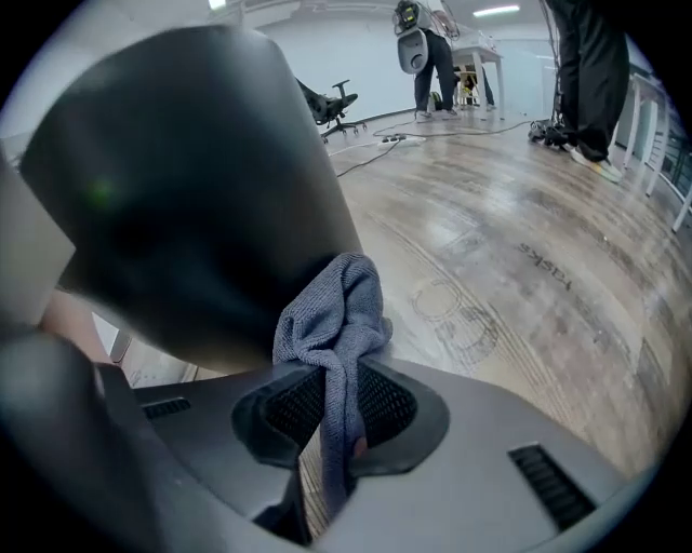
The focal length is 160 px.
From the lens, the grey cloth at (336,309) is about 9.9 cm away.
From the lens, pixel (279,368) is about 7.9 cm away.
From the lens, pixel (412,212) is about 30.3 cm away.
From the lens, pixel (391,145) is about 65.4 cm away.
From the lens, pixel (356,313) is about 10.6 cm away.
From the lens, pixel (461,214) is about 25.7 cm away.
